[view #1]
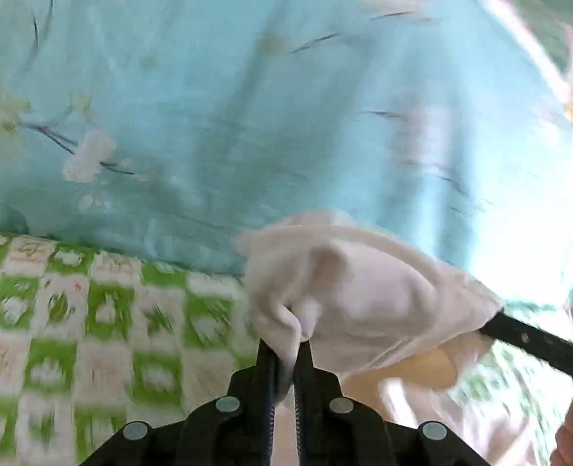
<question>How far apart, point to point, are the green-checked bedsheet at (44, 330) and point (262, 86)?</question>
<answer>21.4 centimetres.</answer>
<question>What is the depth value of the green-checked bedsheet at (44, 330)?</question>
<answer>15.3 centimetres.</answer>
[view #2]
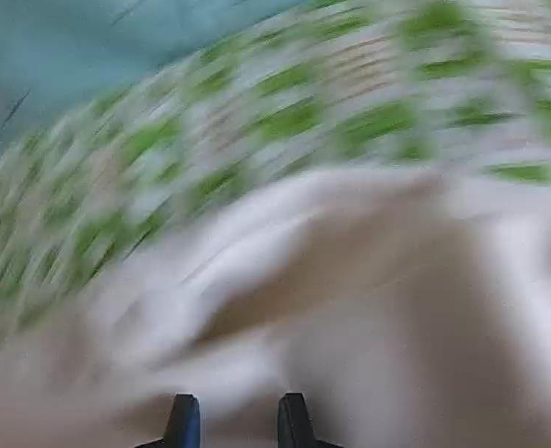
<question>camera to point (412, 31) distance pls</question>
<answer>19.8 centimetres.</answer>
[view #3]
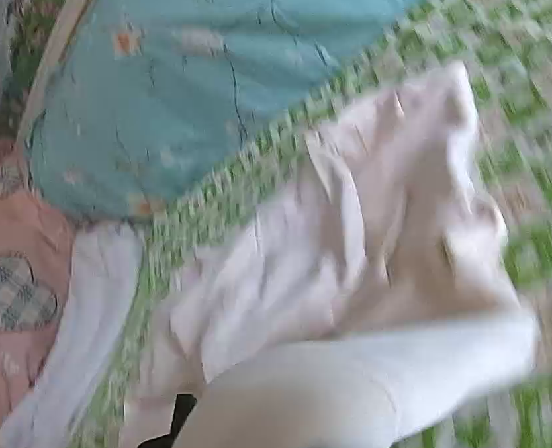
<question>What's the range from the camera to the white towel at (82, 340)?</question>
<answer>78.0 centimetres.</answer>
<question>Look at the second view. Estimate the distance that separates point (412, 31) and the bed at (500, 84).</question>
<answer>5.5 centimetres.</answer>
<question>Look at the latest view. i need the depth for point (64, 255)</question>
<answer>95.2 centimetres.</answer>
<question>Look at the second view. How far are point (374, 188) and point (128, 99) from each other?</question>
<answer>19.9 centimetres.</answer>
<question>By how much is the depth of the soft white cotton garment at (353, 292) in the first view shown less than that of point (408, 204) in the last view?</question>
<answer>21.8 centimetres.</answer>
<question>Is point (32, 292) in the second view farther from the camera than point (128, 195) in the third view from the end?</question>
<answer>Yes.</answer>
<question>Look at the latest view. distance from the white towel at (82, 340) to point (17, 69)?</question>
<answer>76.7 centimetres.</answer>
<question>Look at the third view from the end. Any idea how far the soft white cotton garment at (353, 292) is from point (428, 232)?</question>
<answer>18.0 centimetres.</answer>
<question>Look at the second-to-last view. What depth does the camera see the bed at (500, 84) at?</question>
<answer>16.4 centimetres.</answer>
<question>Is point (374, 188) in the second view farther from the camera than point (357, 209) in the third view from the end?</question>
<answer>No.</answer>
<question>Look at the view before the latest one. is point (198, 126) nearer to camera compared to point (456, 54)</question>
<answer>No.</answer>
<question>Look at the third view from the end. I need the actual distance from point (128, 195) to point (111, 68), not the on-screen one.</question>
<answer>8.6 centimetres.</answer>
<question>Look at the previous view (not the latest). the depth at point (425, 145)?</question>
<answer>17.0 centimetres.</answer>
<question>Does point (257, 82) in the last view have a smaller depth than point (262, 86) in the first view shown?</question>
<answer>No.</answer>
